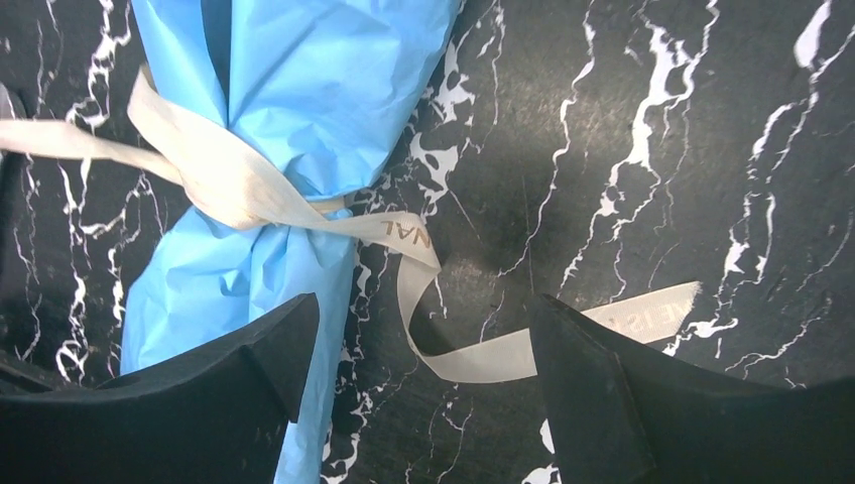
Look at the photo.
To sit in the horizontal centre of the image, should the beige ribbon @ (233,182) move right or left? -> right
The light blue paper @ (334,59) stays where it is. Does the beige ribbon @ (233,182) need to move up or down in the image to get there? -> up
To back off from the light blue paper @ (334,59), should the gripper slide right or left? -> right
